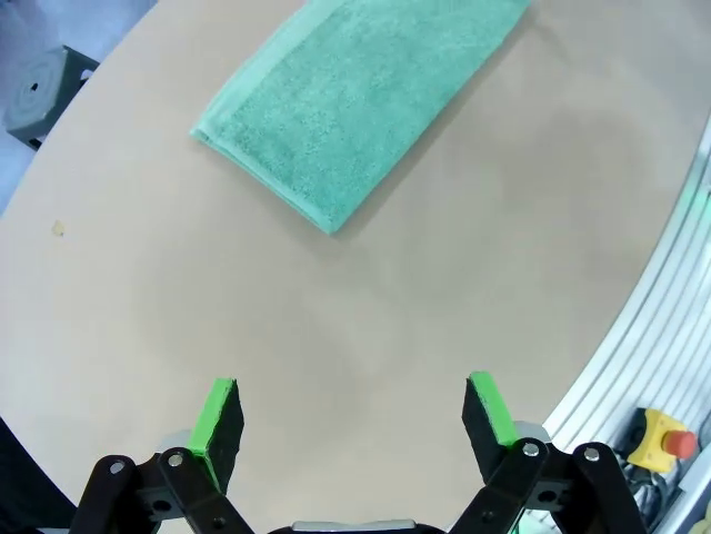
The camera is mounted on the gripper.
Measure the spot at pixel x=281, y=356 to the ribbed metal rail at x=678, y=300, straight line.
0.556 meters
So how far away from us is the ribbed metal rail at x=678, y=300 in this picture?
0.458 meters
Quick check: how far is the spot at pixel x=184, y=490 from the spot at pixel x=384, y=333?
0.261 meters
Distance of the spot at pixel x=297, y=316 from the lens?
0.335 meters
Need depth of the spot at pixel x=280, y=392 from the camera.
0.333 meters
